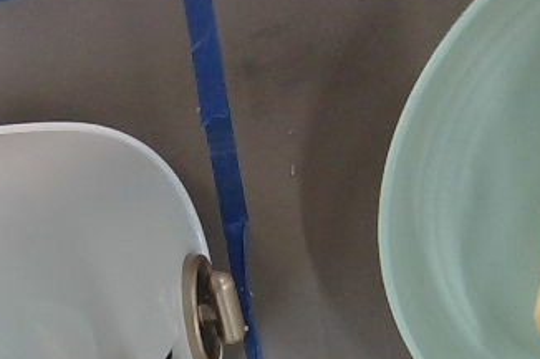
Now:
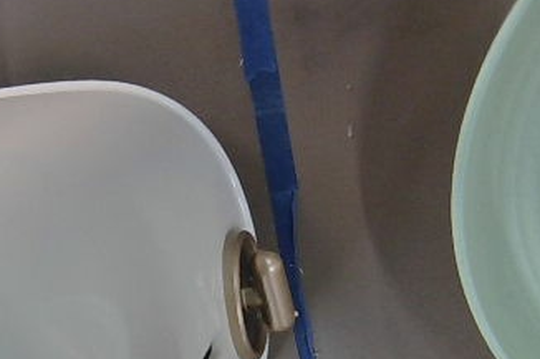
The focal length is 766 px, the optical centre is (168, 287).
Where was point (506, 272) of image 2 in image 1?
[427, 293]
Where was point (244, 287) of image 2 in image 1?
[200, 303]
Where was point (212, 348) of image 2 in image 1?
[172, 354]
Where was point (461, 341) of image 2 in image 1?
[392, 357]
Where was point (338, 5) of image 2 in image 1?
[282, 62]
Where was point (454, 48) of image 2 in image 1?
[380, 101]
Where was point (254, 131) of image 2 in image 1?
[209, 169]
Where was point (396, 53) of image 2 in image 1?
[331, 104]
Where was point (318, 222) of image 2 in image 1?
[266, 250]
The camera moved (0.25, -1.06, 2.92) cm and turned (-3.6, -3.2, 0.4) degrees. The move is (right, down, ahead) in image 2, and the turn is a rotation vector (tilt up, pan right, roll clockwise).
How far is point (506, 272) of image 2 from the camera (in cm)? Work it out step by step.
In image 1: (427, 293)
Lens distortion: small
With the camera's turn undone = (427, 293) rotated by (3.6, 3.2, -0.4) degrees = (476, 242)
Disparity in x = 476 − 506 = -30 px
Pixels from centre = 476 − 168 = 308 px
Depth = (focal length × move right − pixels from centre × move ahead) ÷ disparity = (766 × 0.25 − 308 × 2.92) ÷ (-30) = (191.5 − 899.36) ÷ (-30) = -707.86 ÷ (-30) = 23.6 cm
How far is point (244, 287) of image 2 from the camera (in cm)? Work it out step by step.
In image 1: (200, 303)
Lens distortion: small
With the camera's turn undone = (200, 303) rotated by (3.6, 3.2, -0.4) degrees = (243, 254)
Disparity in y = 254 − 287 = -33 px
Pixels from centre = 254 − 287 = -33 px
Depth = (focal length × move down − pixels from centre × move ahead) ÷ disparity = (766 × (-1.06) − (-33) × 2.92) ÷ (-33) = (-811.96 − (-96.36)) ÷ (-33) = -715.6 ÷ (-33) = 21.7 cm
